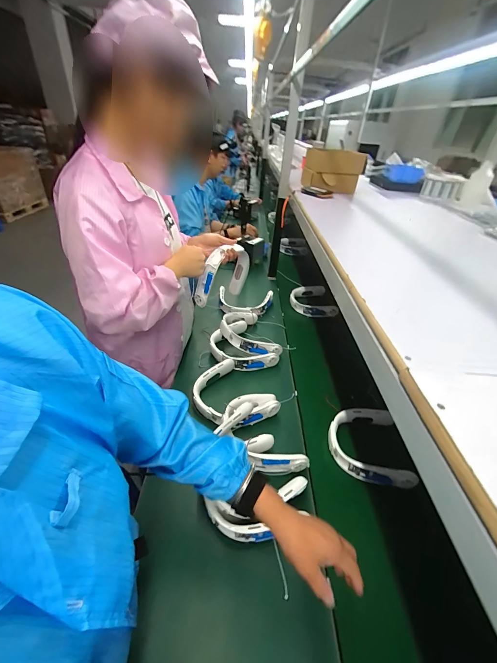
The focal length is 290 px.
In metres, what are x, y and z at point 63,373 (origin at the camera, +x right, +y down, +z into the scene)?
(-0.157, 0.037, 0.245)

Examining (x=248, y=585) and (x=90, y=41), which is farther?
(x=90, y=41)

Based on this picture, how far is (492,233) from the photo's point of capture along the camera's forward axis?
937mm

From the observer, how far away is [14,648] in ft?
0.561

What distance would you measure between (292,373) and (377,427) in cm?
32.2

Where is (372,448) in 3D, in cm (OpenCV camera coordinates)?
(33.4, 31.8, 77.1)

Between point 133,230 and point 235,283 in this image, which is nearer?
point 133,230

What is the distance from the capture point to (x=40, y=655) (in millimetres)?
184

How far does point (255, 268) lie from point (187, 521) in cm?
143.5

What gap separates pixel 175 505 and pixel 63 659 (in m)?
0.427

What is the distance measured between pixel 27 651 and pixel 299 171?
2182mm

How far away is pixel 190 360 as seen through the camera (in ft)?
3.415

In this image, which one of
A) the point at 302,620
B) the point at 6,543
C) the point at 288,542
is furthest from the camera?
the point at 302,620

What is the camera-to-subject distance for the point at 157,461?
0.393m

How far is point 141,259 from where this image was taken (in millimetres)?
731

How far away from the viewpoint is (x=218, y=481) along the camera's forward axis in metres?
0.395

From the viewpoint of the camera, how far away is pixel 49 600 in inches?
6.82

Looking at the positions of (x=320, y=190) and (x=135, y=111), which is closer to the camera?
(x=135, y=111)

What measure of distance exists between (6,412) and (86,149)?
2.152 feet

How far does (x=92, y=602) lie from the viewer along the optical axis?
20.7cm

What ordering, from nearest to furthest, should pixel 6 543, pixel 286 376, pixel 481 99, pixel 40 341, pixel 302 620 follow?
pixel 6 543
pixel 40 341
pixel 302 620
pixel 286 376
pixel 481 99

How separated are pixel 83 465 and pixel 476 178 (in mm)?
1656

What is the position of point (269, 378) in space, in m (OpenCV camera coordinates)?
(0.070, 0.169, 1.000)
